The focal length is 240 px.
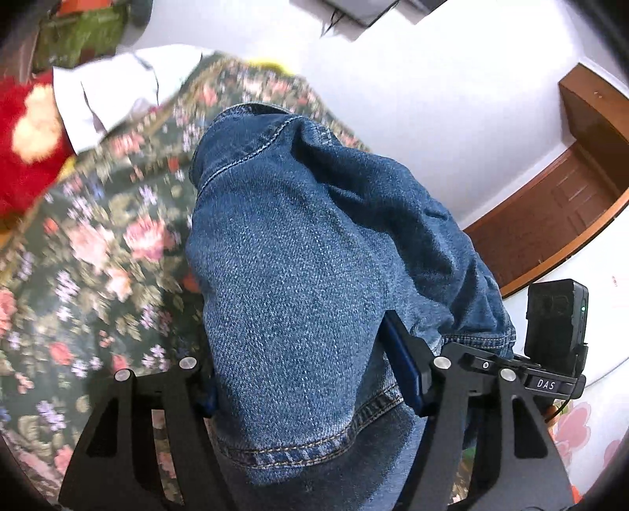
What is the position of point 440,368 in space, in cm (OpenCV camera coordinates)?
(4.4, 4.1, 7.0)

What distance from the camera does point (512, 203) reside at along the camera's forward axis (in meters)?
1.64

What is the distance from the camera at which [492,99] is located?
1093 millimetres

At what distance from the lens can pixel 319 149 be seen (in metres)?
0.13

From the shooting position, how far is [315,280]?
10.1cm

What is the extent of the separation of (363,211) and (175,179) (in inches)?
10.95

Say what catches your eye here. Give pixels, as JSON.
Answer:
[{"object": "dark floral cover", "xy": [79, 256]}, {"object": "wooden door", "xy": [569, 204]}, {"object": "white cloth", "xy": [117, 90]}]

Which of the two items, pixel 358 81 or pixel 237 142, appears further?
pixel 358 81

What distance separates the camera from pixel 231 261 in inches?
3.91

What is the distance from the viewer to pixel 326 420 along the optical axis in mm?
80

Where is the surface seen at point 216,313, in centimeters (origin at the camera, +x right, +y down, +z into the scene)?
(-4.0, 2.4, 8.8)

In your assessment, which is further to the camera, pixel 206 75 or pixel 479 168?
pixel 479 168

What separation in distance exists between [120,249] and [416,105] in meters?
1.65

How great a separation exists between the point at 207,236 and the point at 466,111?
1846mm

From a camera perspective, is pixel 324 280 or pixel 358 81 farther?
pixel 358 81

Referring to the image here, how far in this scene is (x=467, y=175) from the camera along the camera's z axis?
1712 millimetres

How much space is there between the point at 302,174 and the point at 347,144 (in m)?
0.60

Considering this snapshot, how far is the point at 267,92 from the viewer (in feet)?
1.61
